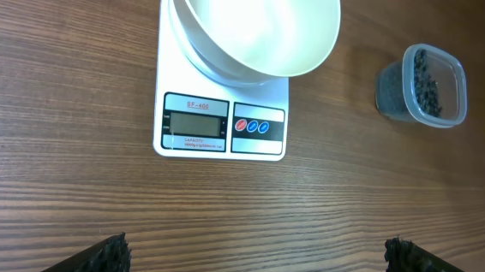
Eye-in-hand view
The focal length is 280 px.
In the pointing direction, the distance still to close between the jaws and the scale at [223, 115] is 21 cm.
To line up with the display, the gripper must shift left.
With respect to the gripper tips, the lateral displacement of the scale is 4 cm left.
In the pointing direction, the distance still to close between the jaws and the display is 19 cm.
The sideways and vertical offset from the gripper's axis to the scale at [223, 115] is 4 cm left and 2 cm down.
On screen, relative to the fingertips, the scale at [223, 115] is higher.
